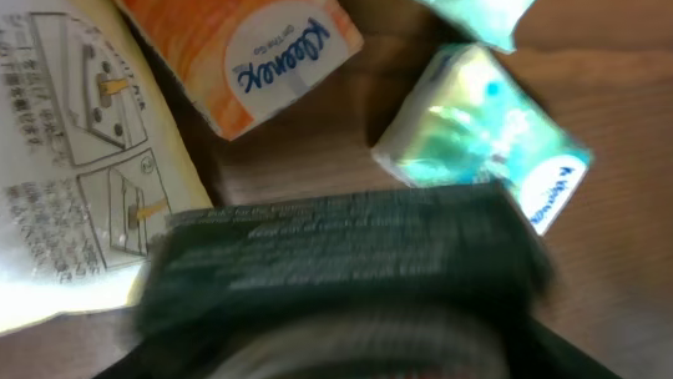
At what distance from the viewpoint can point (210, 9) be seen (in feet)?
0.350

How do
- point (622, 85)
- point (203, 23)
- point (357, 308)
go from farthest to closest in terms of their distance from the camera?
point (622, 85), point (203, 23), point (357, 308)

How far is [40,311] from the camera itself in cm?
11.1

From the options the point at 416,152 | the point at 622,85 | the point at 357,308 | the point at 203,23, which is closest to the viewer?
the point at 357,308

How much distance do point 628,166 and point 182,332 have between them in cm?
22.8

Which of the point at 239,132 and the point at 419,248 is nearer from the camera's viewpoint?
the point at 419,248

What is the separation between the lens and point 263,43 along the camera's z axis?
0.113 meters

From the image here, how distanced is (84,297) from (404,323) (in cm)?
9.7

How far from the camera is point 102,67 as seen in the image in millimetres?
92

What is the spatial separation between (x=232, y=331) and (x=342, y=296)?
1.9 cm

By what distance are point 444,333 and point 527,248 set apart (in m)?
0.020

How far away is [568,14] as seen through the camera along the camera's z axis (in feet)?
0.566

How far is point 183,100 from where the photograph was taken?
138mm

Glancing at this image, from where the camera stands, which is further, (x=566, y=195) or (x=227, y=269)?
(x=566, y=195)

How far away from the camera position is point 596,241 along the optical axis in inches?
8.26

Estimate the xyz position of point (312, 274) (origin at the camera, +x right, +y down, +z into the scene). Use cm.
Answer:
(-0.4, 1.3, 6.3)

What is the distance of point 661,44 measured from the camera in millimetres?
191

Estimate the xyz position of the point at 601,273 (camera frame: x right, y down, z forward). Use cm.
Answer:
(14.7, 4.7, 21.7)

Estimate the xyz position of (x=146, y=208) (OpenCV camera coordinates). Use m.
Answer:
(-0.049, 0.005, 0.107)

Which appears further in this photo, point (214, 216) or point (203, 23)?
point (203, 23)

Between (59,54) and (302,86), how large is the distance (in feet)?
0.194

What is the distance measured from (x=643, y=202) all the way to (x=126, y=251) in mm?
248

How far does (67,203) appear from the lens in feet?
0.304
